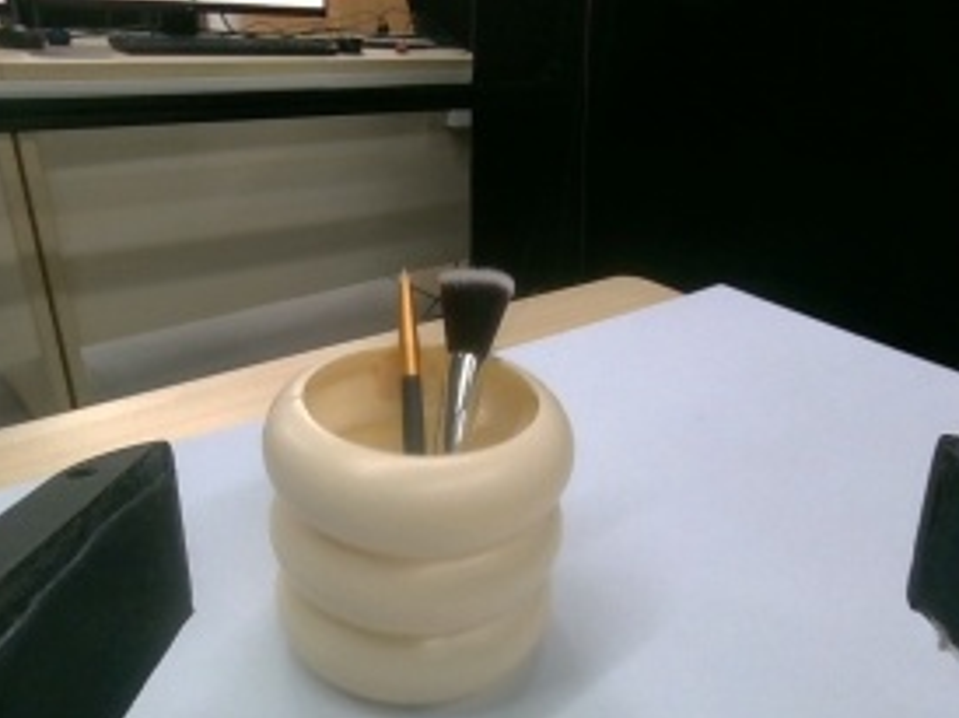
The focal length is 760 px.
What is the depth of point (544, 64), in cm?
137.8
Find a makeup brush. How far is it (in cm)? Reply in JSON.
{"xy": [474, 285], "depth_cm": 26.7}
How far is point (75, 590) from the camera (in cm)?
6.9
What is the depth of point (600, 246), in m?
1.52
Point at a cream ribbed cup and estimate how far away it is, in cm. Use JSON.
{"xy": [414, 534], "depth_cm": 21.8}
